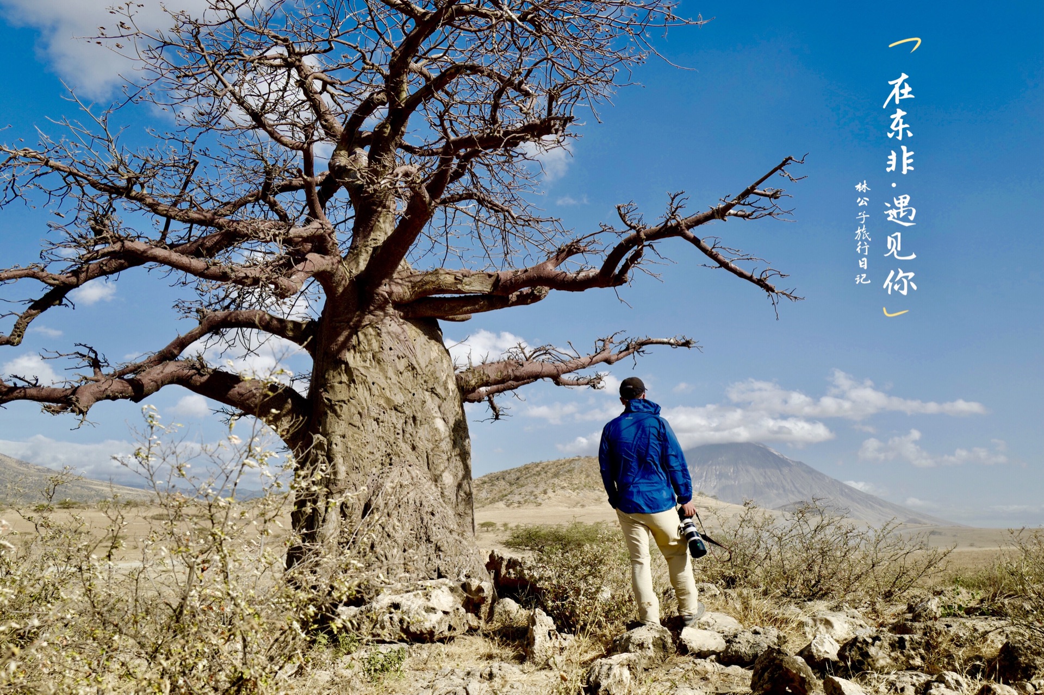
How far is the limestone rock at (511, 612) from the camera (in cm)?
534.0
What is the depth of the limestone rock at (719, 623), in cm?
517.6
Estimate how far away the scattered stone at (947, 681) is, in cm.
333.4
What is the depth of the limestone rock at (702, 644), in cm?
457.4
